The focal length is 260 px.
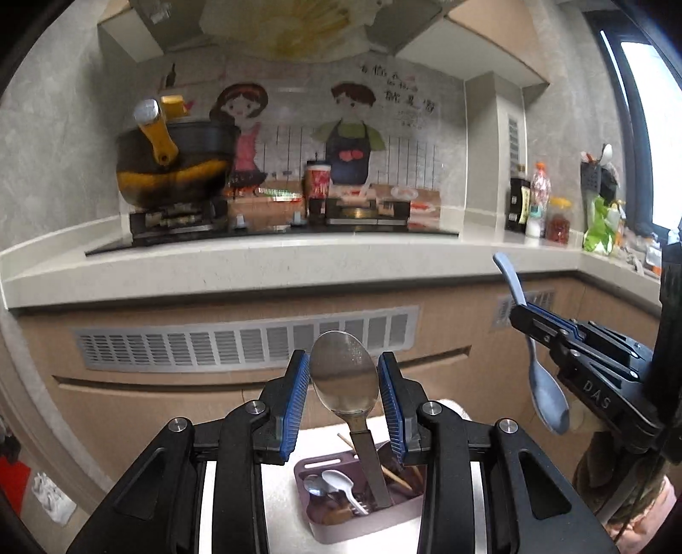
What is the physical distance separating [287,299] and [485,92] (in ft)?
3.701

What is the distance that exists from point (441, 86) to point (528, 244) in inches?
33.04

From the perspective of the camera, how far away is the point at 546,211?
28.12 inches

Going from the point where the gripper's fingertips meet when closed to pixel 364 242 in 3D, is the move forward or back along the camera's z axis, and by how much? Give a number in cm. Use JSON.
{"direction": "forward", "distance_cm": 19.4}

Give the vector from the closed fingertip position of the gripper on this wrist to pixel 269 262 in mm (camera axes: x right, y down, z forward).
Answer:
(-84, -64, 167)

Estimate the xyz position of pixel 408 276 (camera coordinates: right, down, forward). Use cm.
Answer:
(9.2, -1.6, 35.5)

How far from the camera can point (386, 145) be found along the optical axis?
0.849 metres

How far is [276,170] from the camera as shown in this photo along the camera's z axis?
78.6 centimetres

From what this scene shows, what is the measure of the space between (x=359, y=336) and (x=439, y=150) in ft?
2.928

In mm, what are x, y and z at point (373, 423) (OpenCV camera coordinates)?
(59, 256, 446)

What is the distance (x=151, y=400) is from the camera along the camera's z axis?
13.00 inches

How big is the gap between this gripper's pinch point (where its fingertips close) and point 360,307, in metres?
0.249

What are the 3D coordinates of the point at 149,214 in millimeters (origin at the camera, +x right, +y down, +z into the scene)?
(-415, -158, 437)

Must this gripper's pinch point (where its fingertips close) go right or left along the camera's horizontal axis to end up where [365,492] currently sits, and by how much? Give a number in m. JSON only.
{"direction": "right", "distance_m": 0.031}

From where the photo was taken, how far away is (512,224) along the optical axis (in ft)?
2.662

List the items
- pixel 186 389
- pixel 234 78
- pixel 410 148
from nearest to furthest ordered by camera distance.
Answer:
pixel 186 389 < pixel 234 78 < pixel 410 148

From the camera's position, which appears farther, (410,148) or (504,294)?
(410,148)

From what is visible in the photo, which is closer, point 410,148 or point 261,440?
point 261,440

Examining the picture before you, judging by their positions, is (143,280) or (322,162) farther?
(322,162)

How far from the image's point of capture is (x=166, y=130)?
26.0cm

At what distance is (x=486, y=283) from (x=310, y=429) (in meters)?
0.422

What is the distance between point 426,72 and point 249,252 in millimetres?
1085

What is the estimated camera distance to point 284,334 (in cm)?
35.8

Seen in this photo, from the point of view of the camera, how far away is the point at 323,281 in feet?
1.062

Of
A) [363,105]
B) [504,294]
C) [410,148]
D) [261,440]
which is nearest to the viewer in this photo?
[261,440]

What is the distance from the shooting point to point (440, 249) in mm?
356

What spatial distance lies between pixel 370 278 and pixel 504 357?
45.4 centimetres
